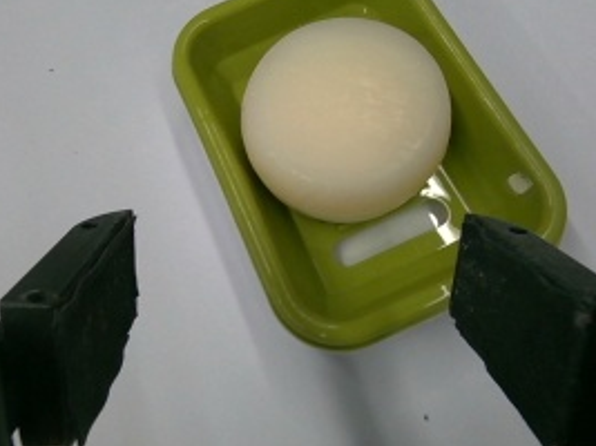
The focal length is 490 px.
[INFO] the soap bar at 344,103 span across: 6.4cm
